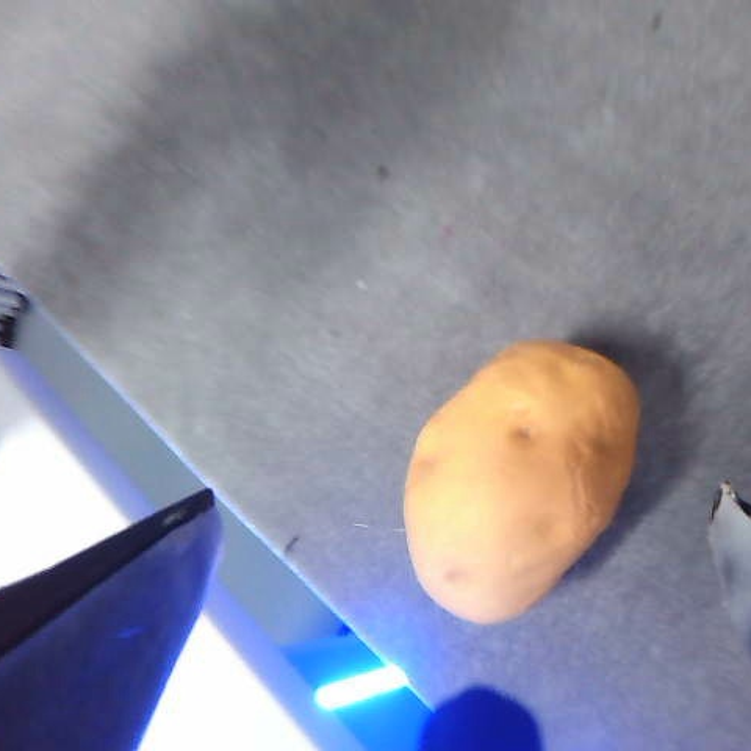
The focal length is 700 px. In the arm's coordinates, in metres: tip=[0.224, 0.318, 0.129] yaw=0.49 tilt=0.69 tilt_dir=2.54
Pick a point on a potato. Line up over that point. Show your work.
Potato: pixel (521, 477)
Spot straight below the gripper: (551, 518)
Gap right in the picture ≈ -0.008 m
Gap up in the picture ≈ 0.011 m
Picture right, in the arm's axes = (cos(yaw), sin(yaw)) = (cos(0.49), sin(0.49)) = (0.882, 0.471)
Picture up, in the arm's axes = (-sin(yaw), cos(yaw)) = (-0.471, 0.882)
Move = gap right * picture right + gap up * picture up = -0.008 * (0.882, 0.471) + 0.011 * (-0.471, 0.882) = (-0.012, 0.006) m
Goal = tip + move = (0.224, 0.318) + (-0.012, 0.006) = (0.212, 0.324) m
Length of the move = sqrt((-0.012)^2 + 0.006^2) = 0.013 m
Lined up before moving (within 0.02 m)? 0.013 < 0.02, so yes
